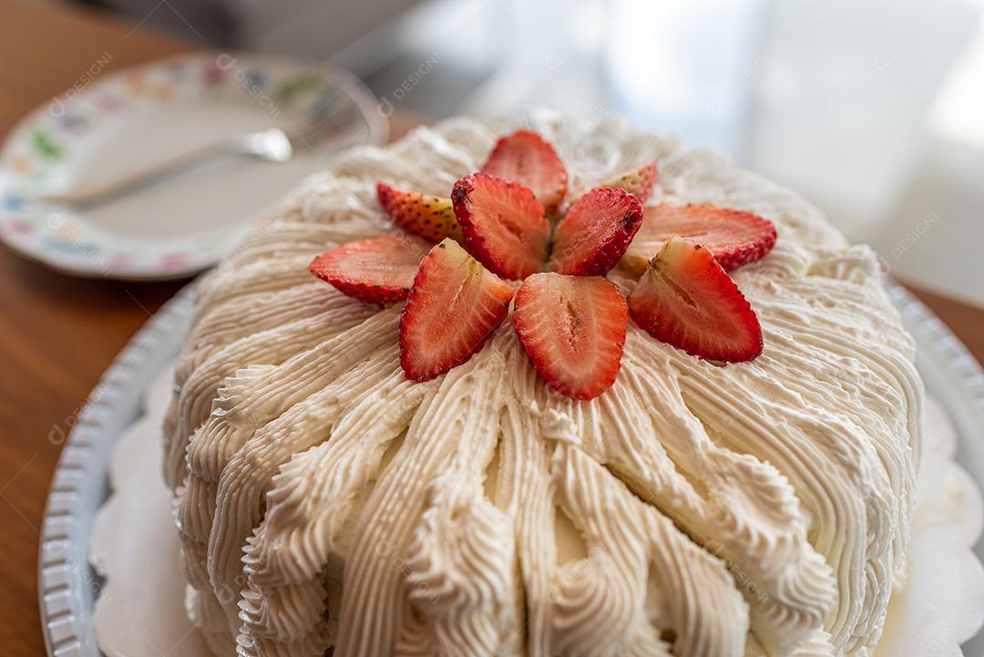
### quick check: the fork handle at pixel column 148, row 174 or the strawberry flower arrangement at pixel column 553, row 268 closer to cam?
the strawberry flower arrangement

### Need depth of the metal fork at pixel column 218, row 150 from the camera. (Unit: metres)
0.696 m

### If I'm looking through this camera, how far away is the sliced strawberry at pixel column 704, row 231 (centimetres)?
48.6 cm

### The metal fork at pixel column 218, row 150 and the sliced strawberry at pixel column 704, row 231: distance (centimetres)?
29.4 cm

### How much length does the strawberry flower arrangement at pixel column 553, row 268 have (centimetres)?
14.0 cm

